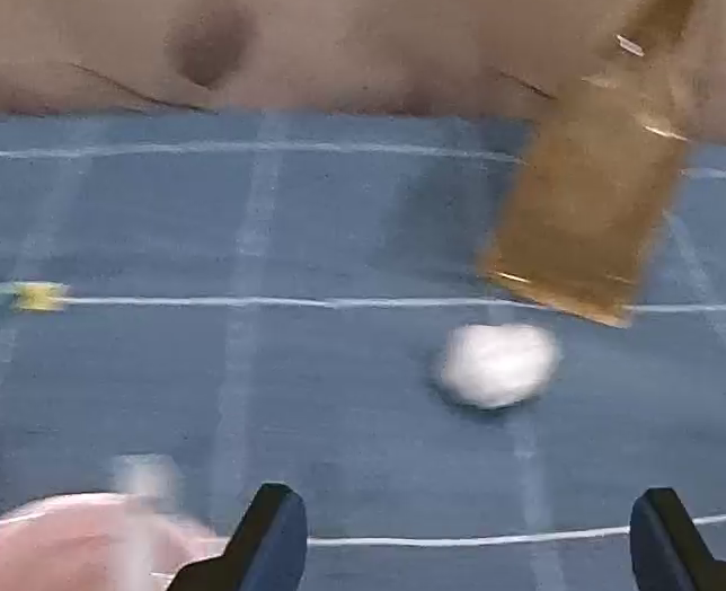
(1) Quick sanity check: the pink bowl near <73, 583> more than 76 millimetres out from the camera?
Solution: Yes.
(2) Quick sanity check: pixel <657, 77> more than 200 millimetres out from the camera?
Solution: Yes.
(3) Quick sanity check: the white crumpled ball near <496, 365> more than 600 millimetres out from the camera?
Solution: No.
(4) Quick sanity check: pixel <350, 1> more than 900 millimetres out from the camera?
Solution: No.
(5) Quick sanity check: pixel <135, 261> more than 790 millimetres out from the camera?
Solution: No.
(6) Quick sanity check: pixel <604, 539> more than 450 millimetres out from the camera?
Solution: No.
